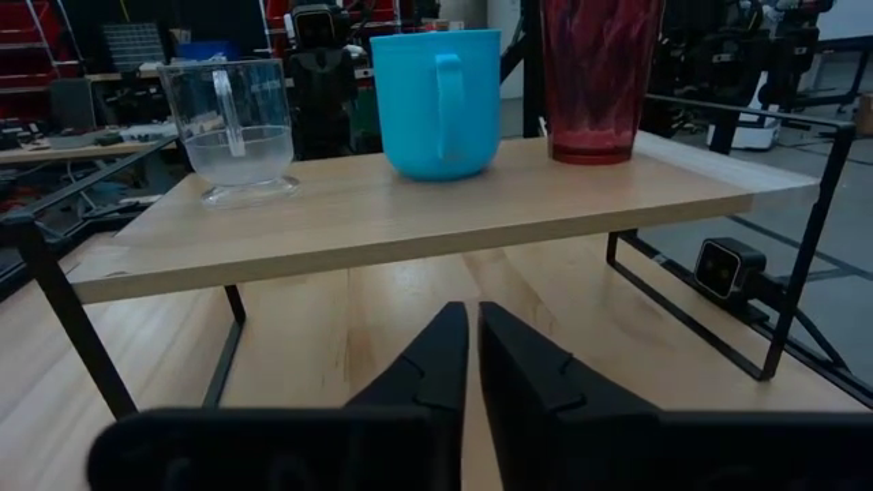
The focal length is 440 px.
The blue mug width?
3.1 inches
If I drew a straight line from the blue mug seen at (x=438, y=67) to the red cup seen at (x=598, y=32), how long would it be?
4.8 inches
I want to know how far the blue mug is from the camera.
9.7 inches
